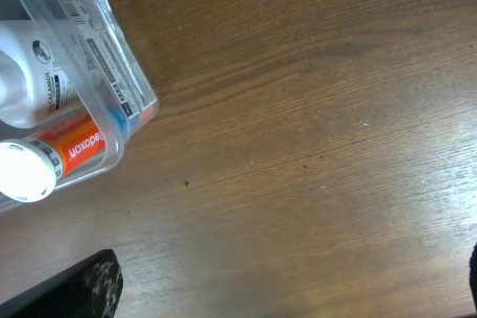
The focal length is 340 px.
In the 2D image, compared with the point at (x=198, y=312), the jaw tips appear higher.
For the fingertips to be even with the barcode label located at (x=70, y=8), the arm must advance 160 mm.
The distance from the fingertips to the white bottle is 191 mm.
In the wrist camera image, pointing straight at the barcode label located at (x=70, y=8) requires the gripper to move up.
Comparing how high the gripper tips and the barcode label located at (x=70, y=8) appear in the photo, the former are lower.
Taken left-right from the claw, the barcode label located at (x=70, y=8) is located 137 mm left.
